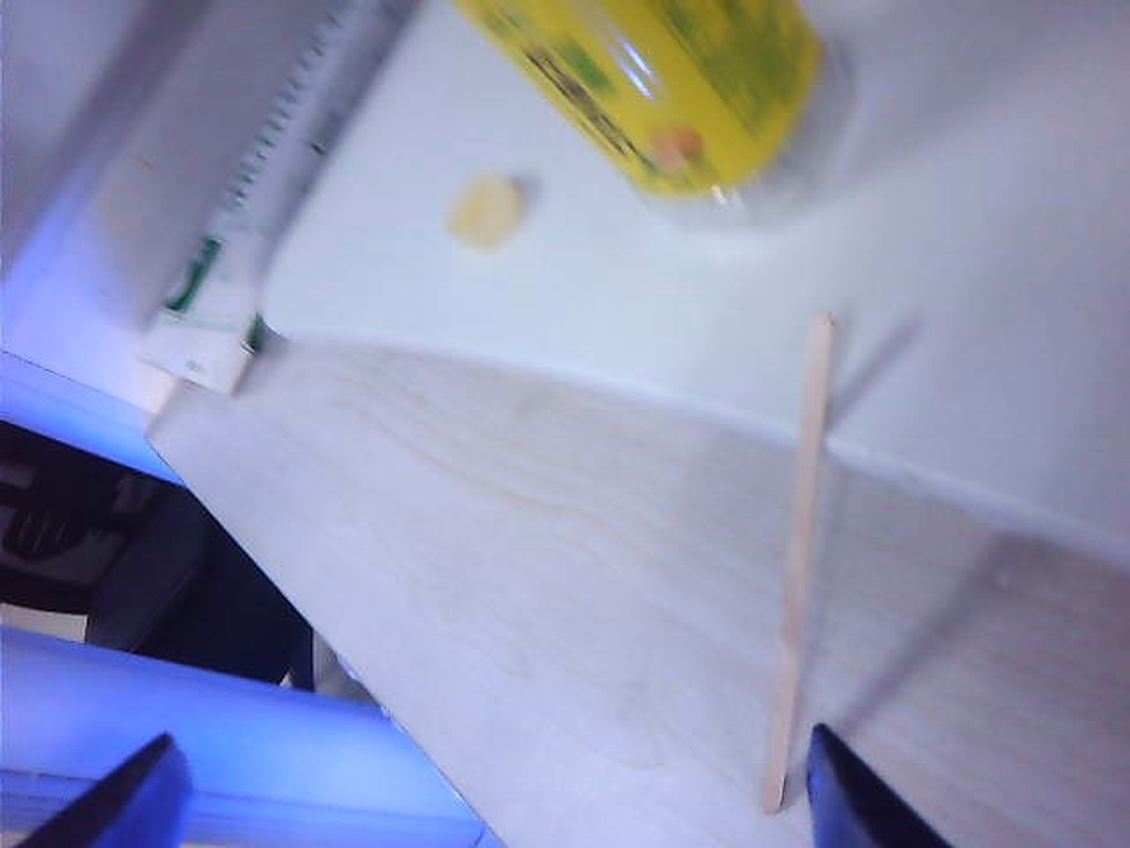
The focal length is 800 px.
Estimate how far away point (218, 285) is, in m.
0.562
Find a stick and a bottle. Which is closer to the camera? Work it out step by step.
Stick: pixel (798, 566), depth ≈ 24.3 cm
Bottle: pixel (671, 80), depth ≈ 19.3 cm
Depths: 19.3 < 24.3
Closer: bottle
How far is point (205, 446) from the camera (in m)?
0.612
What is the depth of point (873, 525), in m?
0.238
